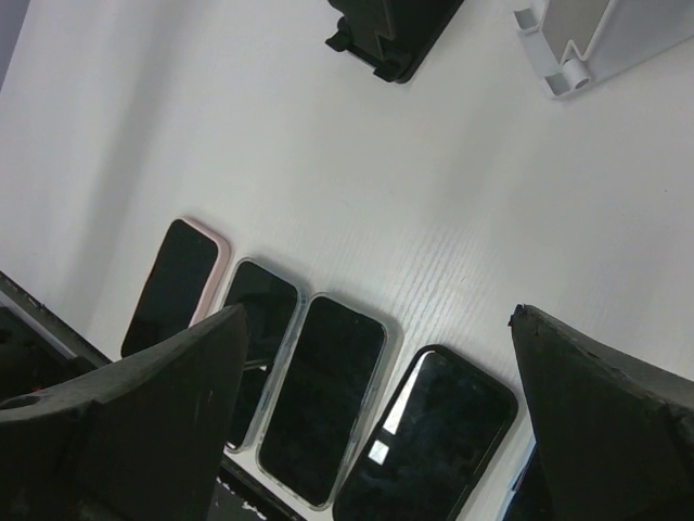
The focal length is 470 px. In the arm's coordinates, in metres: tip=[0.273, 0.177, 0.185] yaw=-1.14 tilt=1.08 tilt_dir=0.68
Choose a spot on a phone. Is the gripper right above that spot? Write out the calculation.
Phone: at (441, 428)
Where the gripper would land: (494, 321)
Gap right in the image ≈ -0.035 m
Gap up in the image ≈ -0.069 m
Image right, in the arm's axes = (cos(yaw), sin(yaw)) = (cos(-1.14), sin(-1.14)) = (0.418, -0.909)
Image up, in the arm's axes = (-sin(yaw), cos(yaw)) = (0.909, 0.418)
Move = gap right · image right + gap up · image up = -0.035 · (0.418, -0.909) + (-0.069) · (0.909, 0.418) = (-0.077, 0.003) m
New position = tip + move = (0.273, 0.177) + (-0.077, 0.003) = (0.196, 0.180) m
Length of the move = √((-0.077)² + 0.003²) = 0.077 m
Lined up (within 0.02 m)? 0.077 ≥ 0.02, so no
